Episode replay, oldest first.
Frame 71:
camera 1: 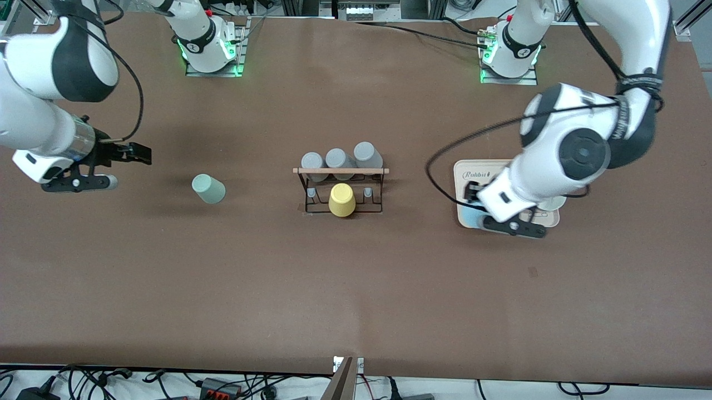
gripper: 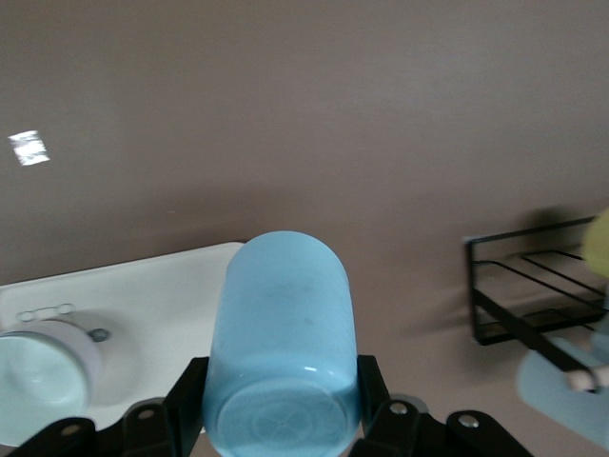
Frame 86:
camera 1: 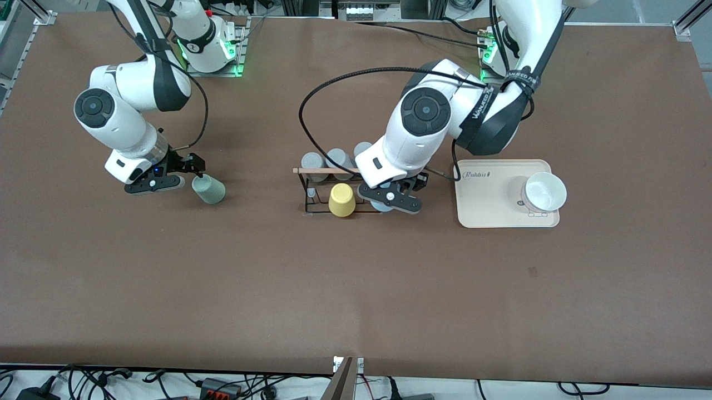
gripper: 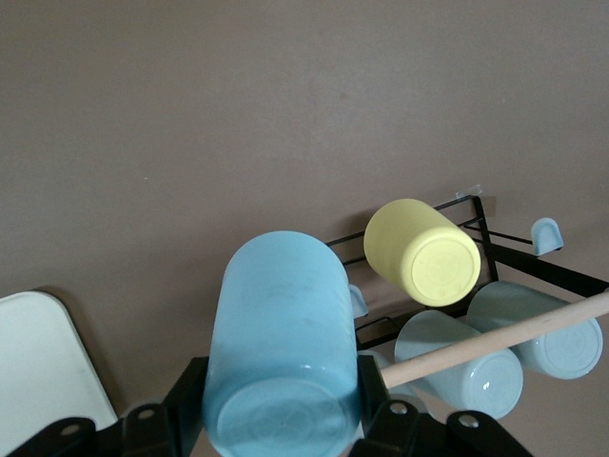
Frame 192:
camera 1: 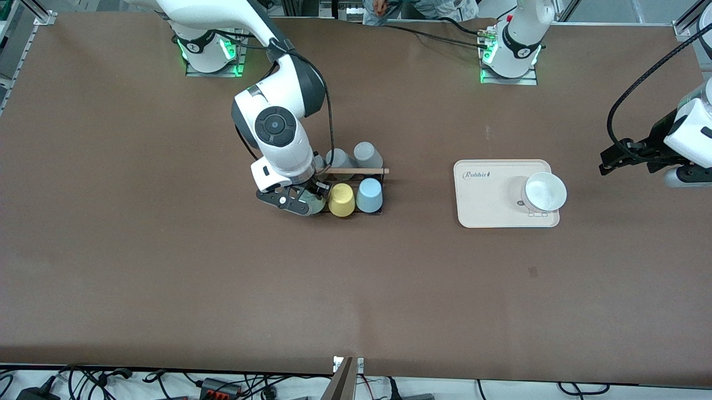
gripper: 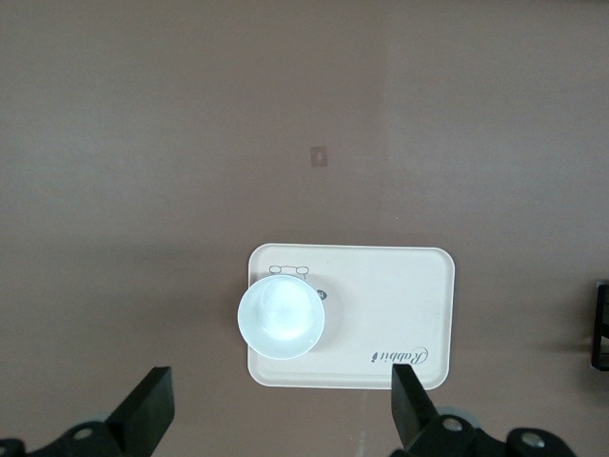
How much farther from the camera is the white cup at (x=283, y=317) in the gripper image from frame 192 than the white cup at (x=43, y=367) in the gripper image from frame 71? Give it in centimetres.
15.2 cm
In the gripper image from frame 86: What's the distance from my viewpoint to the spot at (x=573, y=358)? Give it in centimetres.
roughly 27.3 cm
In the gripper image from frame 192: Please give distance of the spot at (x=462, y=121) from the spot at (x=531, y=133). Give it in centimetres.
roughly 10.3 cm
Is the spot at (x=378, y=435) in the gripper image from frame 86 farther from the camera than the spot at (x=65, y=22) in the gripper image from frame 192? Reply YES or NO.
NO
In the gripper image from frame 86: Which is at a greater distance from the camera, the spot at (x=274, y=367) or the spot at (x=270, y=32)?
the spot at (x=270, y=32)
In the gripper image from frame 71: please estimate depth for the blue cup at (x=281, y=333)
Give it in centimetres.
roughly 14.0 cm
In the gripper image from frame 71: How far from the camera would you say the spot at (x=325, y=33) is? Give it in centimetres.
roughly 35.8 cm
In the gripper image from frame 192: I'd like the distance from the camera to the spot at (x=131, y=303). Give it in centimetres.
roughly 56.3 cm
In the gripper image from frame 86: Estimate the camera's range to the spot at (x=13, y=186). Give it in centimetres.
roughly 36.3 cm
